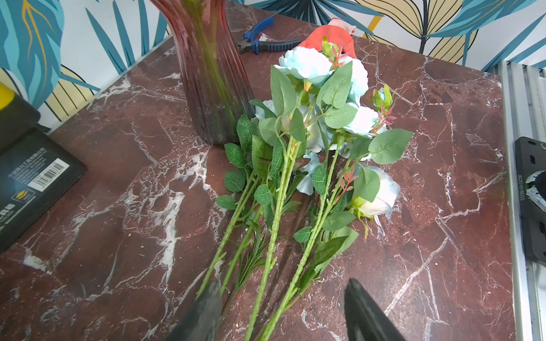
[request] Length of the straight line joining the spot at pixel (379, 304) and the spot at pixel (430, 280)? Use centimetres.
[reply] Somewhere around 7.2 centimetres.
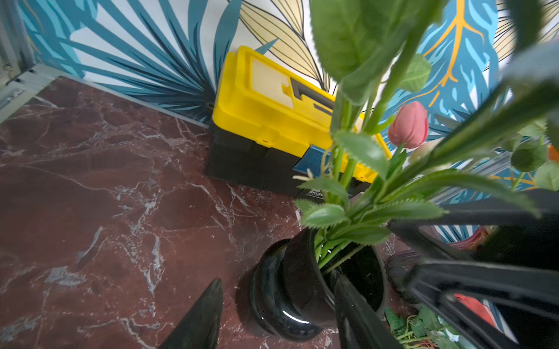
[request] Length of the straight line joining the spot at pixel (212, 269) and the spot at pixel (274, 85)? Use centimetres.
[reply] Somewhere around 28.0 centimetres.
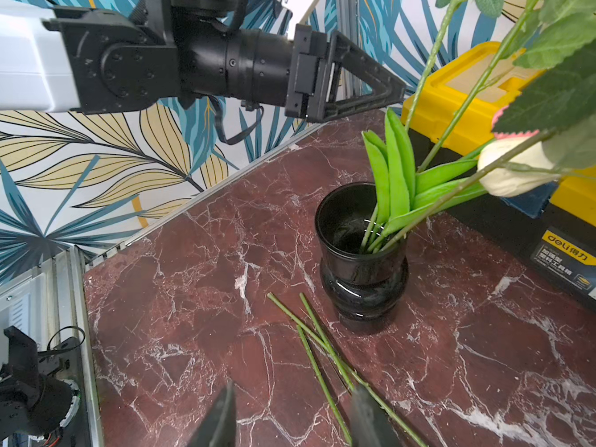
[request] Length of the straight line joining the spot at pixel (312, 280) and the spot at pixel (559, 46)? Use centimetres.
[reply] Somewhere around 36.6 centimetres.
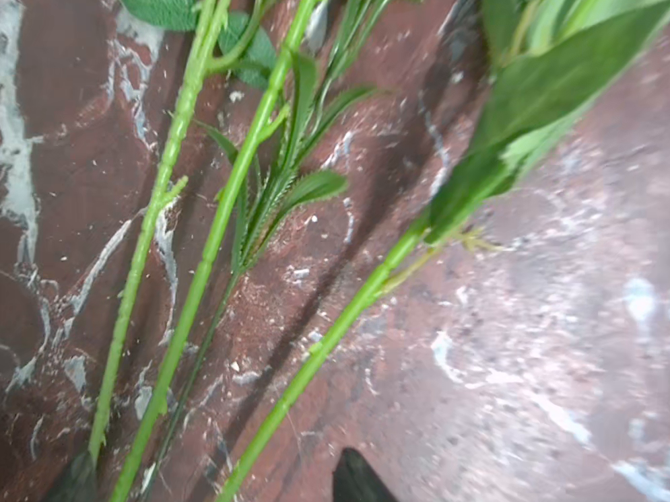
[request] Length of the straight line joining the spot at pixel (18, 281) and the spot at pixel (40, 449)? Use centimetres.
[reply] Somewhere around 6.8 centimetres.
